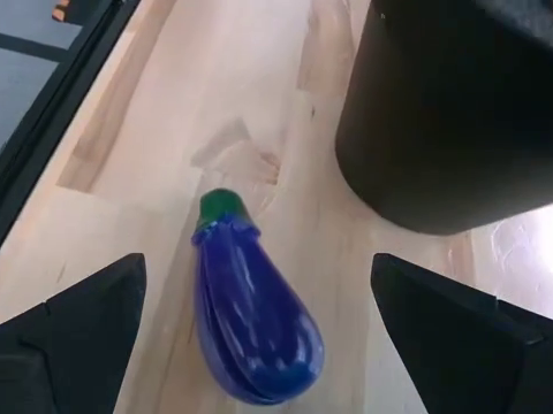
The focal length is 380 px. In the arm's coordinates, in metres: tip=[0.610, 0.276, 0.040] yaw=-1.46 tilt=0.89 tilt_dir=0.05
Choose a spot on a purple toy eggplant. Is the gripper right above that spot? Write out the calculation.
Purple toy eggplant: at (250, 313)
Where the gripper would land: (264, 279)
Error right in the picture ≈ -0.005 m
Error up in the picture ≈ -0.010 m
Picture right, in the arm's axes = (cos(yaw), sin(yaw)) = (cos(-1.46), sin(-1.46)) = (0.111, -0.994)
Picture up, in the arm's axes = (-sin(yaw), cos(yaw)) = (0.994, 0.111)
Move = error right * picture right + error up * picture up = -0.005 * (0.111, -0.994) + (-0.010) * (0.994, 0.111) = (-0.010, 0.004) m
Target = tip + move = (0.610, 0.276) + (-0.010, 0.004) = (0.600, 0.280) m
Length of the move = sqrt((-0.010)^2 + 0.004^2) = 0.011 m
Lined up (within 0.02 m)? 0.011 < 0.02, so yes
